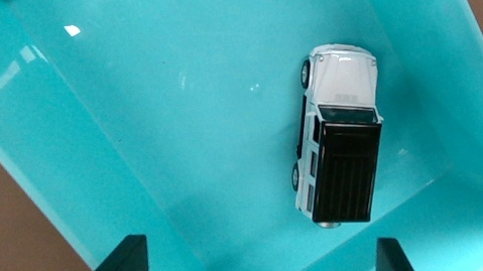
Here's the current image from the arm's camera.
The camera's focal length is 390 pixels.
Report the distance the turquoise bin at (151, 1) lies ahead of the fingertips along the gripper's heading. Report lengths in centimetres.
12.3 cm
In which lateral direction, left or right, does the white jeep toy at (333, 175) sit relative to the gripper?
right
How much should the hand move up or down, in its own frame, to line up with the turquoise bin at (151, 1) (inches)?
4.7 in up
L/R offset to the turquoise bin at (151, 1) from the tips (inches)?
3.4 in to the left
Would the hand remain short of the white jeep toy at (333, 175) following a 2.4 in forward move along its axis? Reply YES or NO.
YES
